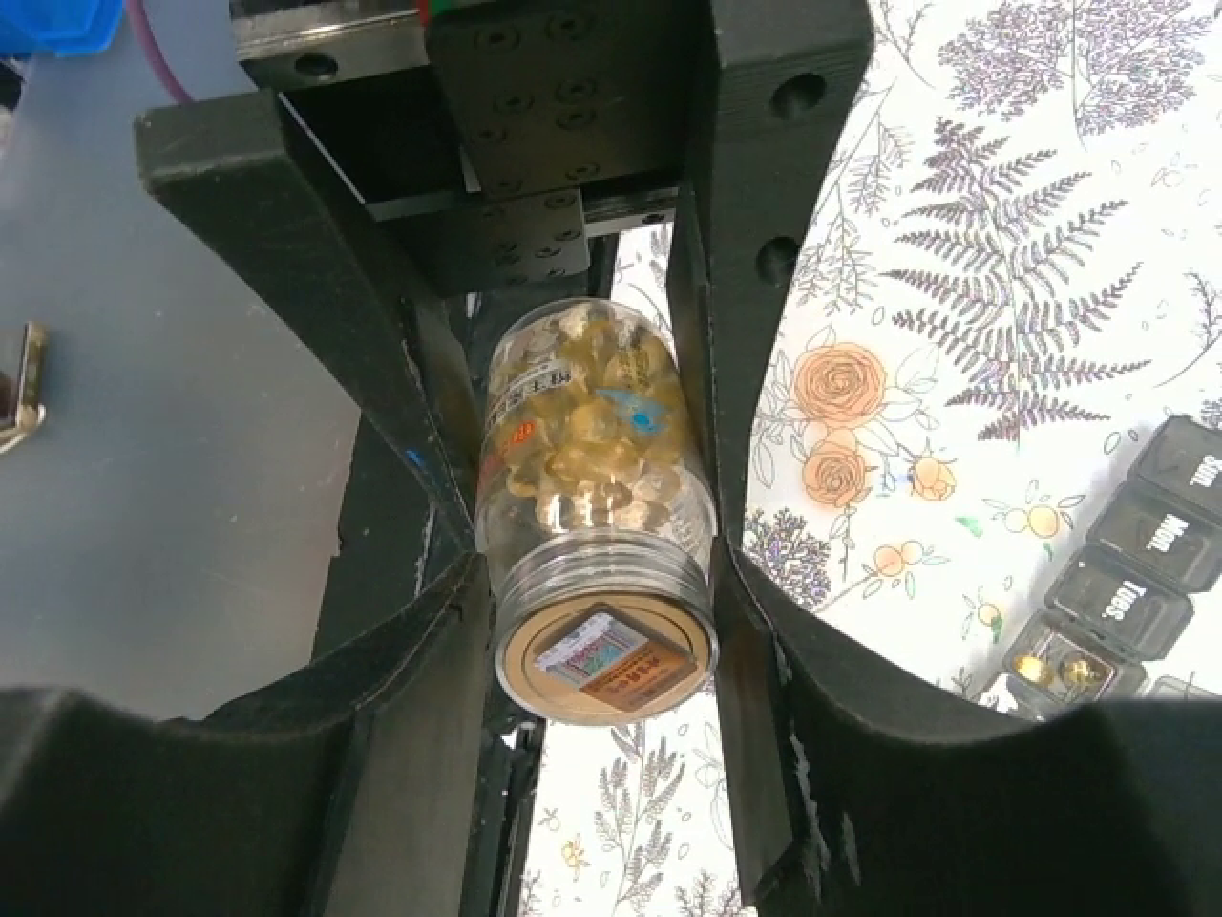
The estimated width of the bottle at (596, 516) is 5 cm.
